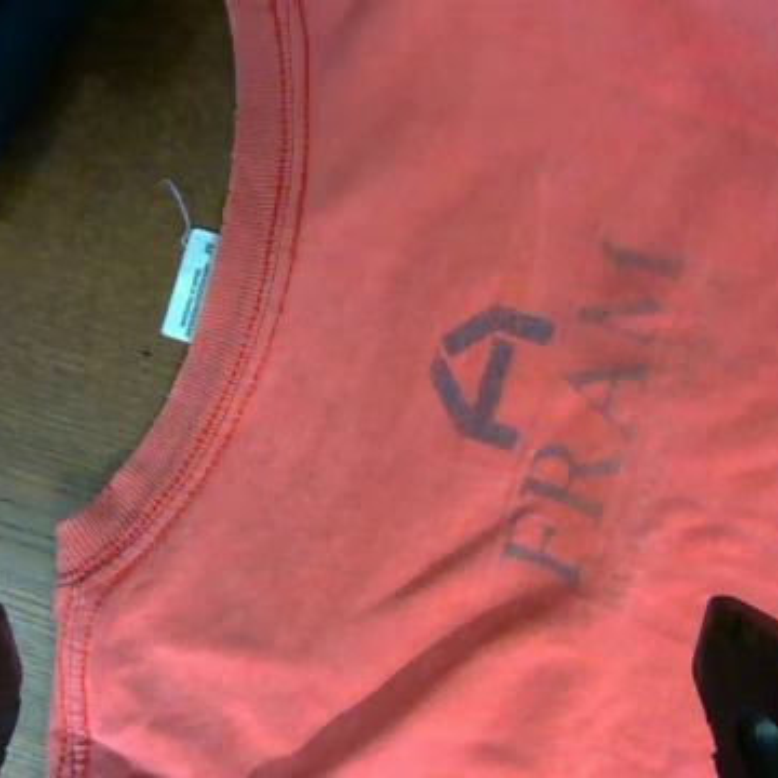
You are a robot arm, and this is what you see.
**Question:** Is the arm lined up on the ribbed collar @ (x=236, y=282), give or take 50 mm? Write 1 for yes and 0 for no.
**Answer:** 1

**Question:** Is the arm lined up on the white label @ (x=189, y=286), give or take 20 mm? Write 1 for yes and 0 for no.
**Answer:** 0

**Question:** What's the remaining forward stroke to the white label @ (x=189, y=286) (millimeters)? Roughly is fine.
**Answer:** Roughly 125 mm ahead of the tips.

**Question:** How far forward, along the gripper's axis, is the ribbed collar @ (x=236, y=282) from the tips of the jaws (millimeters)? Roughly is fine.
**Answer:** About 123 mm.

